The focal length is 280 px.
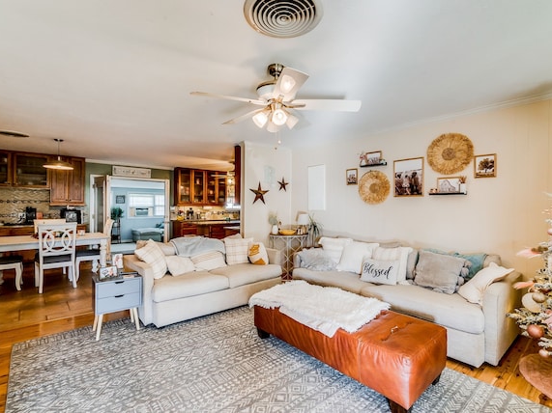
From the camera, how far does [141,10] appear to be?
1.61 m

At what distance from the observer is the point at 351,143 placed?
15.0 ft

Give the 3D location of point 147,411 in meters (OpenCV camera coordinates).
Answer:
(-0.83, 1.33, 1.84)

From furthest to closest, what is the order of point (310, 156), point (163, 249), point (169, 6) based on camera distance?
point (310, 156), point (163, 249), point (169, 6)

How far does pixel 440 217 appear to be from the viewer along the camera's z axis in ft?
11.5

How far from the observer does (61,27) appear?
180 centimetres

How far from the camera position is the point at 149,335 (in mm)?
2925

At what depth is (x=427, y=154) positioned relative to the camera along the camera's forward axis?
3.62 metres

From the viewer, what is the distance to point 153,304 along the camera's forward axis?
3089mm

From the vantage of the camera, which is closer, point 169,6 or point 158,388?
point 169,6

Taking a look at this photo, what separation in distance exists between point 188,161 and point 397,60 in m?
5.96

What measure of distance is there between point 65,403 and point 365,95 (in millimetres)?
3470

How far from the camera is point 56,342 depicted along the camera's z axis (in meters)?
2.78

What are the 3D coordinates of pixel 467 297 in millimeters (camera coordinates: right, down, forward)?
(1756, 836, 2512)

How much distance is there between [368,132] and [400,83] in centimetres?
175

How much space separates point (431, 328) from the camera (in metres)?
2.04

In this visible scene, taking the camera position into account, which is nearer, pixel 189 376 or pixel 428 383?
pixel 428 383

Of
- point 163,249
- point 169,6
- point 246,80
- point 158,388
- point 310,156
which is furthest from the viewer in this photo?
point 310,156

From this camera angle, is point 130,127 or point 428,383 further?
point 130,127

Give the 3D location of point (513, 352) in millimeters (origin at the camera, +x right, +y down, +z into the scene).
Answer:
(2192, 1347, 2511)

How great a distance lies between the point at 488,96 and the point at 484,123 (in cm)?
43

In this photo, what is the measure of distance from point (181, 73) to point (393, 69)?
1.76 metres

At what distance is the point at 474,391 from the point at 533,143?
247 cm
